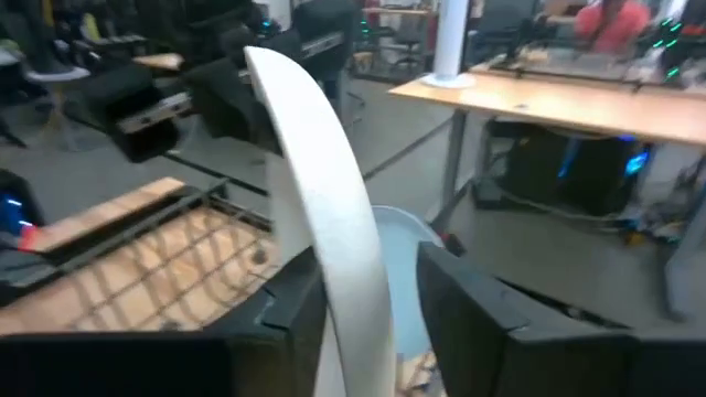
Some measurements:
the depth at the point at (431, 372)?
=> 0.41 meters
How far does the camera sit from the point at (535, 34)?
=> 2.46 meters
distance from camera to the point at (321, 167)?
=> 0.09 meters
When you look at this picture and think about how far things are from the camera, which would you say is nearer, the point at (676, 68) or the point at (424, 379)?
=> the point at (424, 379)
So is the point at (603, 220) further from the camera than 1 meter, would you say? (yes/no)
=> yes
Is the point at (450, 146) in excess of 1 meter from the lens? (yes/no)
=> yes
